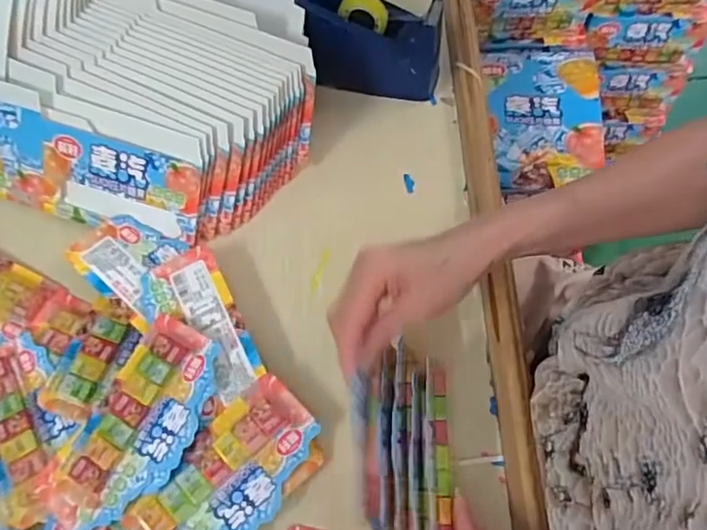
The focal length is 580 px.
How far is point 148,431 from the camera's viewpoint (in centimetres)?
41.8

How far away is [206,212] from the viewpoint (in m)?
0.504

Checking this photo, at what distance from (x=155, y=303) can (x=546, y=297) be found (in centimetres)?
34.4

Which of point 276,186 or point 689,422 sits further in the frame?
point 276,186

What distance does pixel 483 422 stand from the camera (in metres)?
0.436

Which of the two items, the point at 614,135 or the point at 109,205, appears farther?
the point at 614,135

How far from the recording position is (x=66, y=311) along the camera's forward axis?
49.2 cm

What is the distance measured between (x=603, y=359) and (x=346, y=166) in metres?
0.316

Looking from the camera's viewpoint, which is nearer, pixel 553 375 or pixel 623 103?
pixel 553 375

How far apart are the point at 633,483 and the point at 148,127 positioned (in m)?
0.433

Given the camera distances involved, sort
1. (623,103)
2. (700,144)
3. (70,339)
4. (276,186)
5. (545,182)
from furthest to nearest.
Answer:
(623,103), (545,182), (276,186), (70,339), (700,144)

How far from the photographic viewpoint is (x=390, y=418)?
0.386m

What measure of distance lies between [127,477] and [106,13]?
0.386 metres

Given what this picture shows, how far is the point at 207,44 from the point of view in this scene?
49.5 centimetres

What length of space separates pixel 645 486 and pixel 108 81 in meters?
0.493

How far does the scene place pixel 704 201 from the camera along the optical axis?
37.6 cm

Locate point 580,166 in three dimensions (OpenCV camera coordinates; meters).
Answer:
(0.250, -0.108, 0.637)

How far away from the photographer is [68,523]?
1.323ft

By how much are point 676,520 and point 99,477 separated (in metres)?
0.361

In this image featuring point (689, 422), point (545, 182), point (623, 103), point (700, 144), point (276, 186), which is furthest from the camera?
point (623, 103)

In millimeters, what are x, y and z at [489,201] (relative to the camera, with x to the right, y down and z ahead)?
(117, -54, 497)

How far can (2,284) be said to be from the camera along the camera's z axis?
0.499m

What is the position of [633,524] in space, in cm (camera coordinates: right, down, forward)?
(13.2, 12.2, 26.5)
